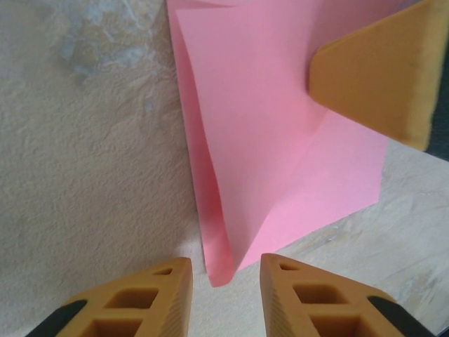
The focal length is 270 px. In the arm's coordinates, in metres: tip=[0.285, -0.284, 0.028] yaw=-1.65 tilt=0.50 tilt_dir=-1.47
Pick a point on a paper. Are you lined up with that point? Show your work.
Paper: pixel (283, 166)
Spot straight below the gripper: (210, 248)
Gap right in the image ≈ 0.030 m
Gap up in the image ≈ 0.028 m
Image right, in the arm's axes = (cos(yaw), sin(yaw)) = (cos(-1.65), sin(-1.65)) = (-0.079, -0.997)
Image up, in the arm's axes = (-sin(yaw), cos(yaw)) = (0.997, -0.079)
Move = gap right × image right + gap up × image up = 0.030 × (-0.079, -0.997) + 0.028 × (0.997, -0.079) = (0.026, -0.032) m
Goal = tip + move = (0.285, -0.284) + (0.026, -0.032) = (0.311, -0.316) m
Distance to move = √(0.026² + (-0.032)²) = 0.041 m
Lined up (within 0.02 m)? 0.041 ≥ 0.02, so no
